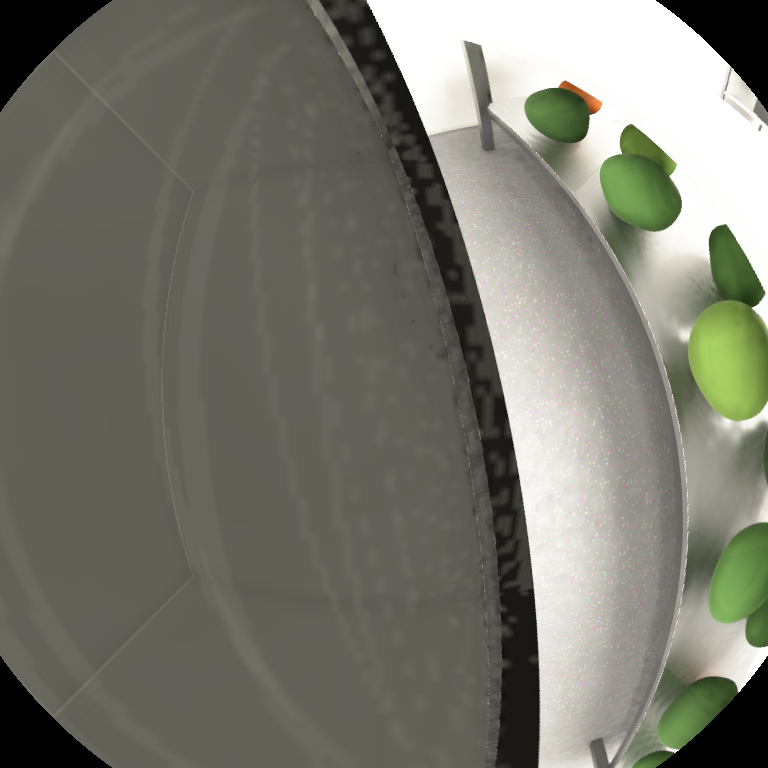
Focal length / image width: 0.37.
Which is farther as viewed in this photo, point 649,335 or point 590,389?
point 590,389

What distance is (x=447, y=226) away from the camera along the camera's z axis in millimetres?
25

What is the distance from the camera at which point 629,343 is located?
0.875 m

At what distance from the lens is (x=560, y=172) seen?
78.1cm

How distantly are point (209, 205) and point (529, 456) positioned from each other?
1116 millimetres

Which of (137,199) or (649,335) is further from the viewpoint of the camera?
(649,335)

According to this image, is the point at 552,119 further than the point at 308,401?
Yes

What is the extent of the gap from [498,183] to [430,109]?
2.857 ft

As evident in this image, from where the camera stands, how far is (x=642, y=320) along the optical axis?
61.1 centimetres

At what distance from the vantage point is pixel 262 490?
70 mm

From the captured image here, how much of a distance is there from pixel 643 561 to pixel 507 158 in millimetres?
2275

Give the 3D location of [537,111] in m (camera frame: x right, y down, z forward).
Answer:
(0.654, -1.160, 0.673)

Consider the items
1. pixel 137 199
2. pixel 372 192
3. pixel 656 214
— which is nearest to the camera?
pixel 137 199

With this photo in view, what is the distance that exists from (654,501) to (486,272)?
125.4cm

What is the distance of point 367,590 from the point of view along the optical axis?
0.344 ft

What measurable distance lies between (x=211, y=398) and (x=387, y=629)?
0.141 metres

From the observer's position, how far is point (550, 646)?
26.67 inches

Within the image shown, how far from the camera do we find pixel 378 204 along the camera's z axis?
389 mm

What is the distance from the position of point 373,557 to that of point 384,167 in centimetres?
102.6

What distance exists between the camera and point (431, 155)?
0.050 feet

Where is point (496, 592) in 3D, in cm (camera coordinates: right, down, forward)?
(44.4, 82.3, 84.6)

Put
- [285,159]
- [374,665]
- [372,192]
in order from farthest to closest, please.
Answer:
[372,192]
[285,159]
[374,665]

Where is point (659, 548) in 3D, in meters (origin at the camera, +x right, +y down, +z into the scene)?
(1.142, 0.682, 0.625)
